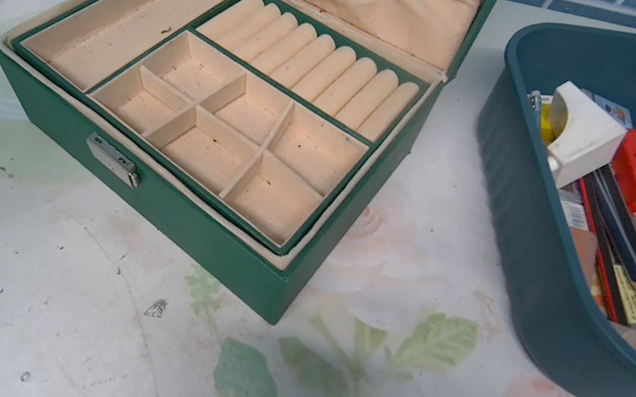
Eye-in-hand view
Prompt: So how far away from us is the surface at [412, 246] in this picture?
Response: 28.2 cm.

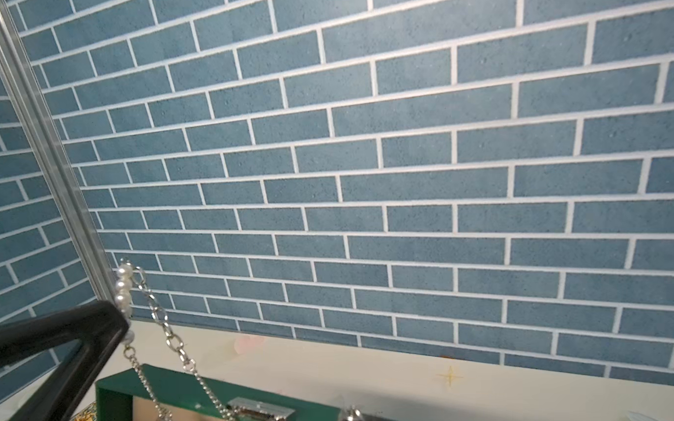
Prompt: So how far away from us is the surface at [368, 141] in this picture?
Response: 44.1 cm.

